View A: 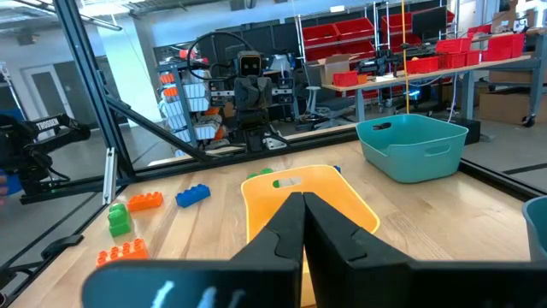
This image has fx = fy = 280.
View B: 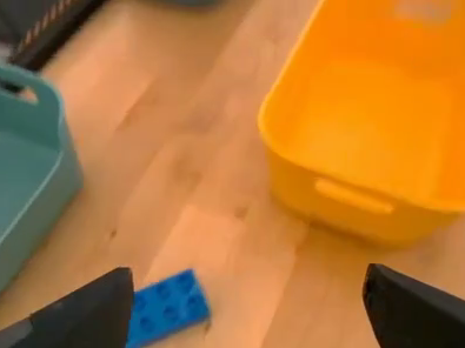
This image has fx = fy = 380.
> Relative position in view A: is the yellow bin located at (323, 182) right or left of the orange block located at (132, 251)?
Right.
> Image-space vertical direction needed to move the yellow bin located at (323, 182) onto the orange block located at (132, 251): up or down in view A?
Down.
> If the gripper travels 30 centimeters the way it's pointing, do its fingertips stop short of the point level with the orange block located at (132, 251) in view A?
Nope.
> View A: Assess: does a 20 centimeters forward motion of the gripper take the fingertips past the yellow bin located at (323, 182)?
Nope.
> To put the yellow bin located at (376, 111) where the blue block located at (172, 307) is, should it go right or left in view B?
Left.
